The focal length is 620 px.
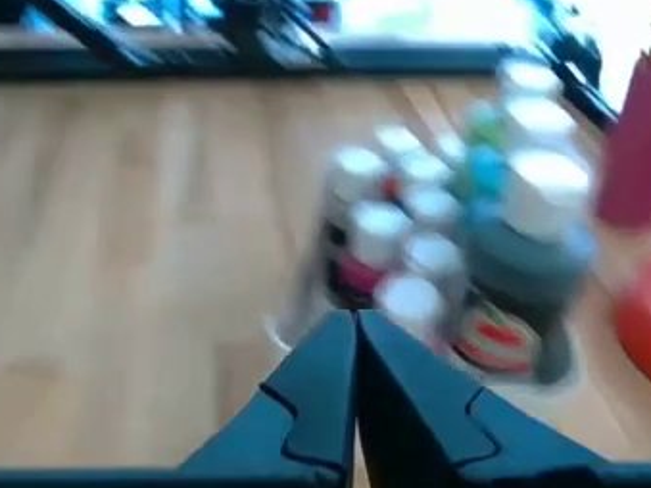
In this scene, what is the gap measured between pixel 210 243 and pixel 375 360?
1.252 feet

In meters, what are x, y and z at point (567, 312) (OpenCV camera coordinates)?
(0.094, 0.027, 0.247)

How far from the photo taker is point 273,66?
71.9cm

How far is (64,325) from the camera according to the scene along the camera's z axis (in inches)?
15.03

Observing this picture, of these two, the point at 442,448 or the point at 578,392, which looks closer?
the point at 442,448

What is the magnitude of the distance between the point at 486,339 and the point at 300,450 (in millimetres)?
205

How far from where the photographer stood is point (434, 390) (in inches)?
3.00

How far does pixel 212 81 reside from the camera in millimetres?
712

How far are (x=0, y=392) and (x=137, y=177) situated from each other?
0.238 metres

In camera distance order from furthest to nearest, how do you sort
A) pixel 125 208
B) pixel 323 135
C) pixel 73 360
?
pixel 323 135 → pixel 125 208 → pixel 73 360

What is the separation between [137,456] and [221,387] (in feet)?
0.197

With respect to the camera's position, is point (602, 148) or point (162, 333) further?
point (602, 148)

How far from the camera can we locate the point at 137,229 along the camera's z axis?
0.467 meters

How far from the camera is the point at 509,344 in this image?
251 millimetres

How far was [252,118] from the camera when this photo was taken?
2.087 feet

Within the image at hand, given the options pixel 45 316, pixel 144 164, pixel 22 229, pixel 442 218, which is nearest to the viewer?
pixel 442 218

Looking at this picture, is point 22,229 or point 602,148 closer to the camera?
point 22,229

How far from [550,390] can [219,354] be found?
0.190 m

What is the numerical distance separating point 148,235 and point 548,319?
31.2cm

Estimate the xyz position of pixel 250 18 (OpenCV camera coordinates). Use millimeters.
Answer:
(-84, -252, 692)

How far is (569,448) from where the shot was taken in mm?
63

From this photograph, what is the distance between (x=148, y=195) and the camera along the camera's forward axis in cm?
50.8

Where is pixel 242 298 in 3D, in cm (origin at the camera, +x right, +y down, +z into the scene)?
(-5.5, 3.6, 41.2)
